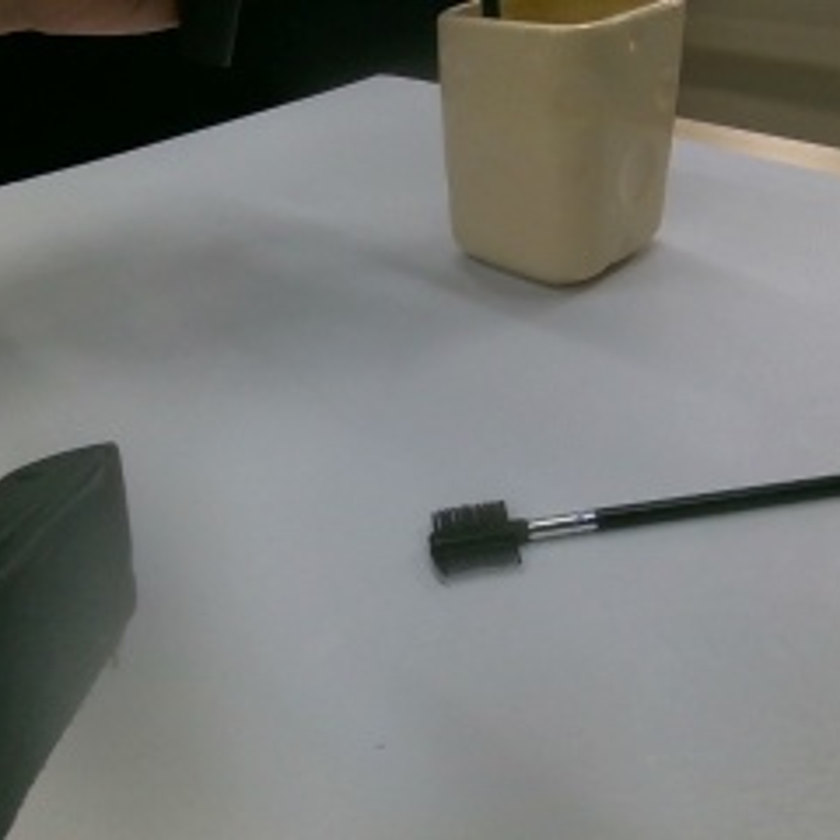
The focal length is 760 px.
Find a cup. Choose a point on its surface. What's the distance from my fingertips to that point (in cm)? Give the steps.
Where the fingertips would meet: at (485, 462), depth ~ 11.2 cm
Cup: at (558, 131), depth ~ 29.7 cm
Ahead = object depth - fingertip depth = 29.7 - 11.2 = 18.5 cm
Right of the fingertips ~ 4.3 cm
Down from the fingertips ~ -11.9 cm
Total distance = sqrt(ahead**2 + right**2 + down**2) = sqrt(18.5**2 + 4.3**2 + (-11.9)**2) = 22.4 cm
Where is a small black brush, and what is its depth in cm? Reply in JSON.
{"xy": [631, 519], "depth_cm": 22.8}
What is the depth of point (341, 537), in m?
0.235
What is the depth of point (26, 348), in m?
0.346
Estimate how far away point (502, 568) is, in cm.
21.9
